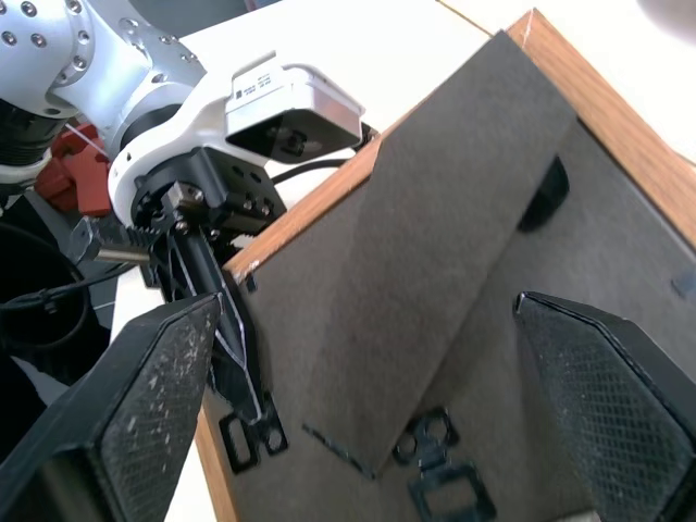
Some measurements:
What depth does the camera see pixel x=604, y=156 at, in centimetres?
It's 10.4 cm away.
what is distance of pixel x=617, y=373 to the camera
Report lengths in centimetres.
Roughly 6.8 cm.
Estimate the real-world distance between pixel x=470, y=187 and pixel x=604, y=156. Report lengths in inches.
Close to 1.3 in.
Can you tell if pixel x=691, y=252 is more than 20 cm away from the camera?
No.
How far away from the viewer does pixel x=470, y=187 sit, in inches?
I'd estimate 4.2 in.
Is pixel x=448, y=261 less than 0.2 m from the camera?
Yes.
